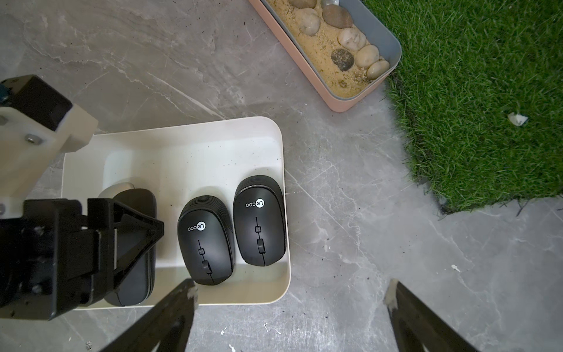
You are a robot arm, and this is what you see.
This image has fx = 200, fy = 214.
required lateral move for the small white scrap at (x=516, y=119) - right
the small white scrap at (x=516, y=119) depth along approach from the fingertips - 6.1in
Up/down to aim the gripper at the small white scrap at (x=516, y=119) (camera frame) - up
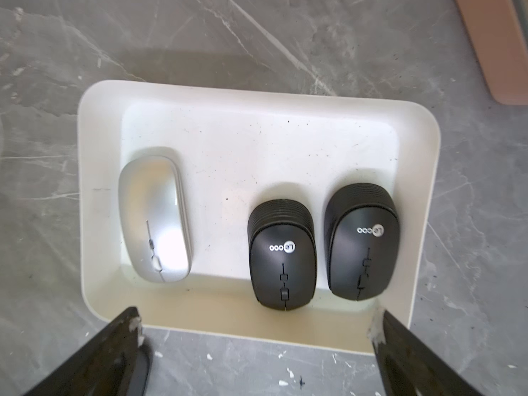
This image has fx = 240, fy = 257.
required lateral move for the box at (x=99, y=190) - left
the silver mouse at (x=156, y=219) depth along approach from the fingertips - 4.6in
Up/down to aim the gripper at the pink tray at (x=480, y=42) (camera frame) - up
